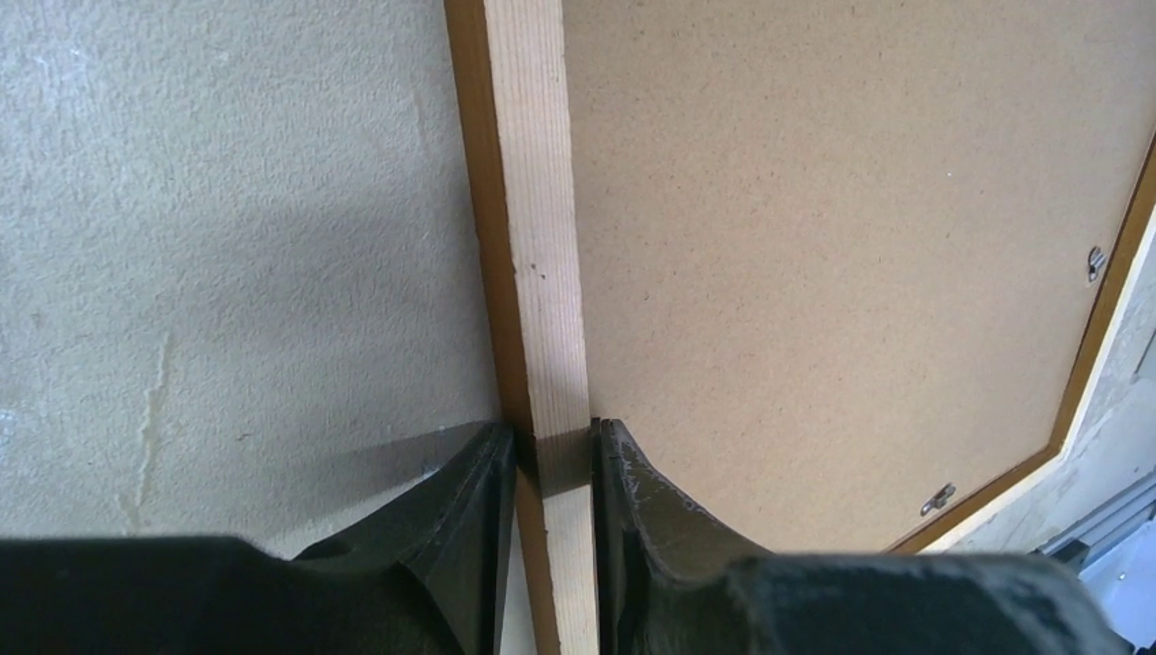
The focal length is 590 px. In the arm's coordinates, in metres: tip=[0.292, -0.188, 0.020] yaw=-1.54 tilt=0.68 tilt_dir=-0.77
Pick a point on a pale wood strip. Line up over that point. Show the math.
Pale wood strip: pixel (536, 246)
Spot straight below the gripper: (556, 432)
Error right in the image ≈ -0.008 m
Error up in the image ≈ 0.050 m
Image right, in the arm's axes = (cos(yaw), sin(yaw)) = (cos(-1.54), sin(-1.54)) = (0.031, -1.000)
Image up, in the arm's axes = (-sin(yaw), cos(yaw)) = (1.000, 0.031)
Move = error right × image right + error up × image up = -0.008 × (0.031, -1.000) + 0.050 × (1.000, 0.031) = (0.050, 0.010) m
Goal = tip + move = (0.292, -0.188) + (0.050, 0.010) = (0.342, -0.178) m
Length of the move = √(0.050² + 0.010²) = 0.051 m
Lined up to begin with (within 0.02 m)? 0.051 ≥ 0.02, so no
